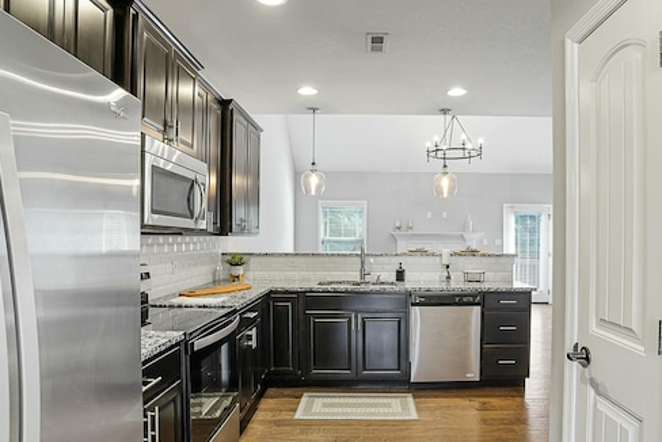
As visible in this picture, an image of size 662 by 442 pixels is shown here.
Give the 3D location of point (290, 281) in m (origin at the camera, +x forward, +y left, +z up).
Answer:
(4.51, 0.40, -0.62)

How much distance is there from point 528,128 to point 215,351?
7.84 metres

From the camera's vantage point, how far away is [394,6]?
2.41m

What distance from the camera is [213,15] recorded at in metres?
2.61

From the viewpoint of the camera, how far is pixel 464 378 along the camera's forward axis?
12.4 feet

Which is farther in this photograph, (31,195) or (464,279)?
(464,279)

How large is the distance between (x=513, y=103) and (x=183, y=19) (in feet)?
9.55

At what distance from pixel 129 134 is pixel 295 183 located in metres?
8.38

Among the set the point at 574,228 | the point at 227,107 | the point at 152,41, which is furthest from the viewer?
the point at 227,107

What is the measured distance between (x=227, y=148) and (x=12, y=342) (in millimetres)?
2928

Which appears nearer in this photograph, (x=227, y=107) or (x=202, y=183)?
(x=202, y=183)

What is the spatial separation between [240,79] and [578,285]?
117 inches

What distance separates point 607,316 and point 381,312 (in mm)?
2592

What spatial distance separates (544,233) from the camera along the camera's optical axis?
30.3 feet

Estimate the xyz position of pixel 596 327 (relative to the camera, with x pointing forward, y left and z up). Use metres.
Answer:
(1.39, -0.87, -0.35)

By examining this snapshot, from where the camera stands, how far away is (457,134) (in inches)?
350

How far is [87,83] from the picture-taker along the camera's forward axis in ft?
3.62

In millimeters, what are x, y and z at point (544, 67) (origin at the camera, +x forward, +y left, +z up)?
(3178, -1546, 1107)

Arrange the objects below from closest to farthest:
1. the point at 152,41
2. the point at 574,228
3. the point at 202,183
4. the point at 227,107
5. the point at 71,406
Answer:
the point at 71,406 < the point at 574,228 < the point at 152,41 < the point at 202,183 < the point at 227,107

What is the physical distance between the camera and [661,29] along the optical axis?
1.11 metres

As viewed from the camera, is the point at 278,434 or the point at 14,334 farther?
the point at 278,434

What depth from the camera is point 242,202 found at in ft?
13.0

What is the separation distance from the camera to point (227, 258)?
4.46 m
